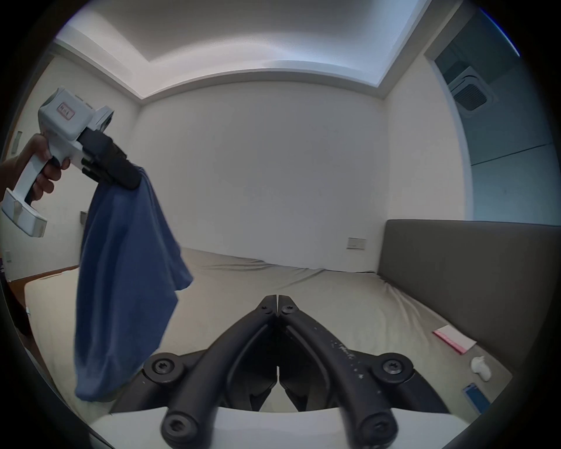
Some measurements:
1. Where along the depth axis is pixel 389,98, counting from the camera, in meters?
1.15 meters
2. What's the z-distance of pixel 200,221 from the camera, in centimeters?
143 centimeters
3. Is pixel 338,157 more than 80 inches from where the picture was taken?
no
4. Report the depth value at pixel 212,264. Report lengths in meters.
1.14 meters
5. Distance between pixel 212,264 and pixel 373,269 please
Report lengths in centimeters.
139 centimeters
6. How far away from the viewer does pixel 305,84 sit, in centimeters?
132 centimeters
